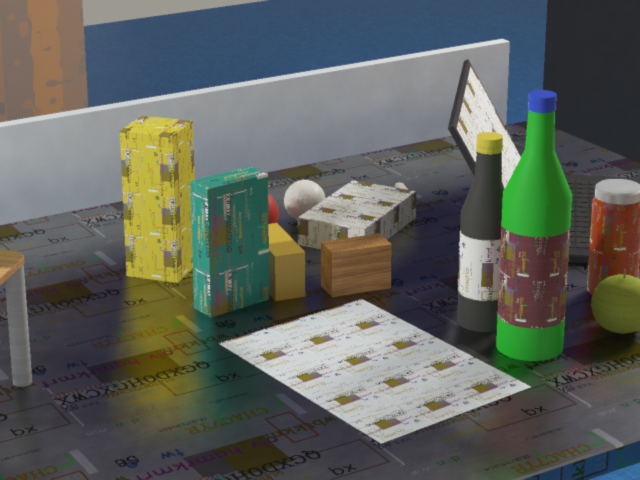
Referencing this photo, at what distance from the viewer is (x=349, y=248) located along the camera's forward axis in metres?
1.994

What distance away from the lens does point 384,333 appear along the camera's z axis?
6.249 feet

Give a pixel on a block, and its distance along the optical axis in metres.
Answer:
(355, 265), 1.999 metres

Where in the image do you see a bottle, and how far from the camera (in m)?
[534, 243], 1.785 m

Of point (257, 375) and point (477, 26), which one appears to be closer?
point (257, 375)

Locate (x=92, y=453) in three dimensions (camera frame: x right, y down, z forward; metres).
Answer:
(-0.229, 0.215, 1.641)

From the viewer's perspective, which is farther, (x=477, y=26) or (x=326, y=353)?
(x=477, y=26)

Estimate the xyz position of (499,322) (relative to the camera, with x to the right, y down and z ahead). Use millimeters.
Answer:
(204, 94, 1851)

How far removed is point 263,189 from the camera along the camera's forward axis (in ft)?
6.360

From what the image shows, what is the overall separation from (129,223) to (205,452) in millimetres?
473

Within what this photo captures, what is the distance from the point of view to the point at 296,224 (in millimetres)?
2233

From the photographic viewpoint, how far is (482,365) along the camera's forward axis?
1.826 metres

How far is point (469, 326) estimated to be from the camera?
6.275ft

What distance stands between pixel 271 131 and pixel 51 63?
150.3 cm

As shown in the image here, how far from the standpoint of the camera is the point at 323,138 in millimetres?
2575

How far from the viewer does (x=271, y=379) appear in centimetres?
179.4

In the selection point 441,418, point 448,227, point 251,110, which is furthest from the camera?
point 251,110

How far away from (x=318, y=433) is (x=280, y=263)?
1.135 ft

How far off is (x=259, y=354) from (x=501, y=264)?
29.2 centimetres
